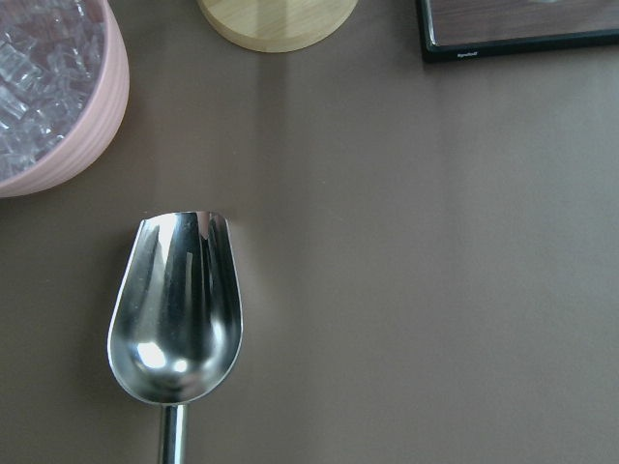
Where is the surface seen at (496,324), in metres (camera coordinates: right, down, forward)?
(0.141, 0.071, 0.340)

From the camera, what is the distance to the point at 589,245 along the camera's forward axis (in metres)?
0.34

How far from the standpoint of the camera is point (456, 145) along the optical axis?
0.36 meters

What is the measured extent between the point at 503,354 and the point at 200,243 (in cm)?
24.6

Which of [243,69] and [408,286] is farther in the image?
[243,69]

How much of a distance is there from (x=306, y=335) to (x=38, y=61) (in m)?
0.30

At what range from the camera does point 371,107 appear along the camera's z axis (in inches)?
14.67

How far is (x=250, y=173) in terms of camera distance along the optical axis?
37.1 cm

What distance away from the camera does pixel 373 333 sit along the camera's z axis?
34.5cm

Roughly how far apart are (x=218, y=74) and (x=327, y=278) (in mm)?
199

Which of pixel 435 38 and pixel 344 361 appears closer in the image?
pixel 344 361

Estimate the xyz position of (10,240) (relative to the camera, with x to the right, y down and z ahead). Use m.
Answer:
(-0.254, 0.008, 0.377)

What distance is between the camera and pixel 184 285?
1.127 feet

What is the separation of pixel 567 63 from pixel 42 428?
0.52 meters

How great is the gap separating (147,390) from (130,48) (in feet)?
0.95

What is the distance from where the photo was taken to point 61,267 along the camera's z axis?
1.214 ft

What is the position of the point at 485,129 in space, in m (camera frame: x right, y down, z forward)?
(0.142, -0.083, 0.363)

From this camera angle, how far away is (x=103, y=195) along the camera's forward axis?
1.236 feet

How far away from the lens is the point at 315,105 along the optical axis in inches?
14.81

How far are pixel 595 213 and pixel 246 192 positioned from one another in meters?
0.28
